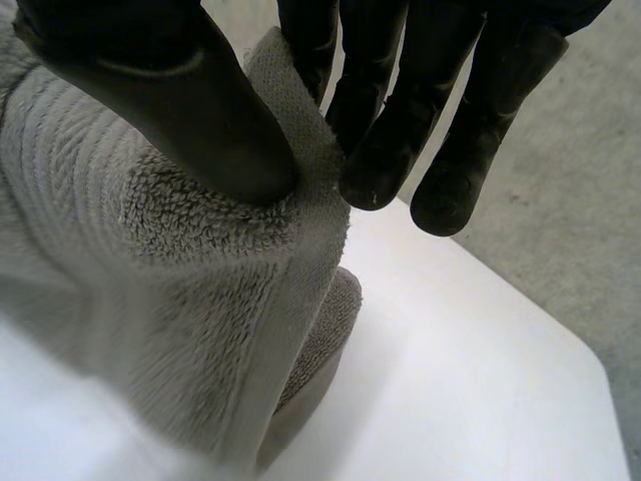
camera to the spot at pixel [368, 253] distance pls
Reply in plain English.
45.1 centimetres, roughly.
Please determine how far apart the spot at pixel [459, 268] and the table located at [452, 390] are. Reply in plain English.
I get 25.1 centimetres.
